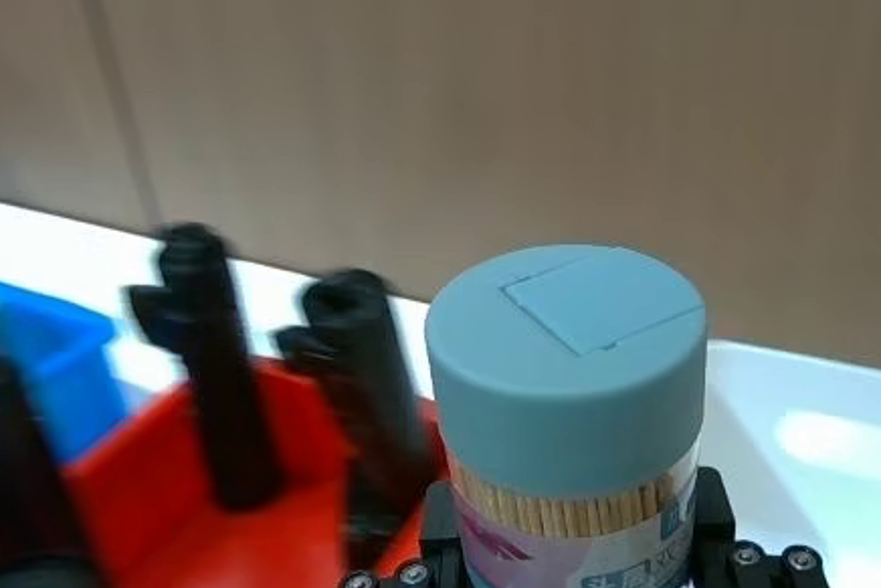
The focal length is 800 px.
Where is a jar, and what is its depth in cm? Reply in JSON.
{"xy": [566, 346], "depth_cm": 11.9}
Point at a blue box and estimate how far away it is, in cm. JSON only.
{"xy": [59, 340], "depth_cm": 48.9}
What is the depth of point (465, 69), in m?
0.517
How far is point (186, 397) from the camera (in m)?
0.409
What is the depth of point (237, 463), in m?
0.416
